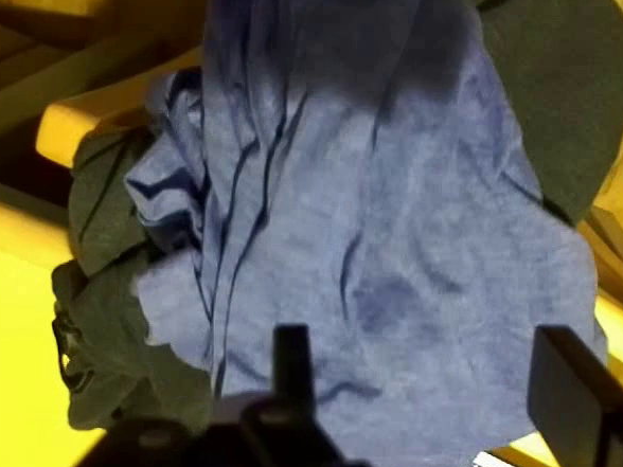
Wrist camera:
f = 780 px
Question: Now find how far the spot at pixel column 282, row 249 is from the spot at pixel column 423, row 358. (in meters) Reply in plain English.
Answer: Around 0.077 m, point to point.

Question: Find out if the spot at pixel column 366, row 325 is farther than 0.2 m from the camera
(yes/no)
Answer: yes

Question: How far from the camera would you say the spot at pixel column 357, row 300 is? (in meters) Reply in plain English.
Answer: The depth is 0.306 m.

